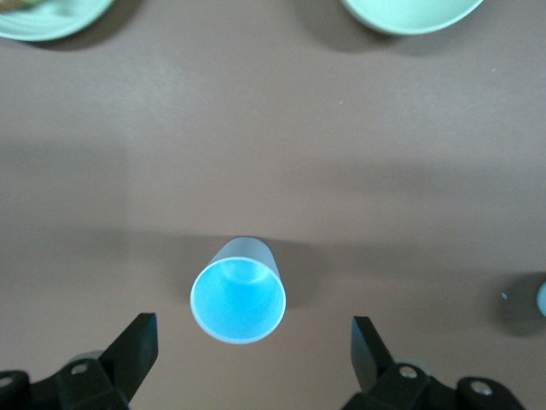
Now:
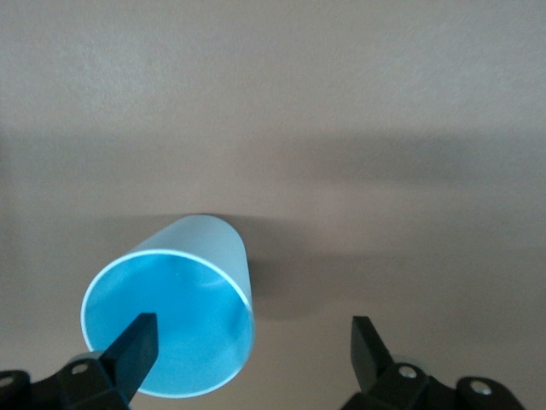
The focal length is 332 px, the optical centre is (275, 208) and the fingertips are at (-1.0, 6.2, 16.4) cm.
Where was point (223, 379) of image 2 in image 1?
[259, 334]
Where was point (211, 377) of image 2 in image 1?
[250, 334]
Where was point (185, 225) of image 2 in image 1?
[241, 243]
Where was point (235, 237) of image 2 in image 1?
[270, 253]
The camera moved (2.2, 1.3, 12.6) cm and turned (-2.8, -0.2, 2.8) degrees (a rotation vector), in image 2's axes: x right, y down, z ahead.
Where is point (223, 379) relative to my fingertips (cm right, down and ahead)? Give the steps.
Same point in image 1: (259, 334)
Lens distortion: small
With the camera's turn undone = (259, 334) rotated by (2.8, 0.2, -2.8) degrees = (266, 316)
Shift in y = 316 - 379 = -63 px
Pixels from centre = 316 - 208 = 108 px
Depth = (focal length * move down - pixels from centre * move ahead) / shift = (332 * 1.3 - 108 * 12.6) / (-63) = (431.6 - 1360.8) / (-63) = -929.2 / (-63) = 14.7 cm
Right of the camera = (x - centre x) * depth / focal length = (223 - 275) * 14.7 / 332 = -2.3 cm
Down from the camera = (y - centre y) * depth / focal length = (379 - 208) * 14.7 / 332 = 7.6 cm
Offset = (right, down, depth) - fingertips = (-2.3, 7.6, 14.7) - (-1.0, 6.2, 16.4) = (-1.3, 1.4, -1.7) cm
Would closing now pinch that exact spot? maybe
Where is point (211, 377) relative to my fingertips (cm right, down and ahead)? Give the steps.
Same point in image 1: (250, 334)
Lens distortion: small
With the camera's turn undone = (250, 334) rotated by (2.8, 0.2, -2.8) degrees = (257, 317)
Shift in y = 317 - 377 = -60 px
Pixels from centre = 317 - 208 = 109 px
Depth = (focal length * move down - pixels from centre * move ahead) / shift = (332 * 1.3 - 109 * 12.6) / (-60) = (431.6 - 1373.4) / (-60) = -941.8 / (-60) = 15.7 cm
Right of the camera = (x - centre x) * depth / focal length = (211 - 275) * 15.7 / 332 = -3.0 cm
Down from the camera = (y - centre y) * depth / focal length = (377 - 208) * 15.7 / 332 = 8.0 cm
Offset = (right, down, depth) - fingertips = (-3.0, 8.0, 15.7) - (-1.0, 6.2, 16.4) = (-2.0, 1.8, -0.7) cm
Would closing now pinch that exact spot? maybe
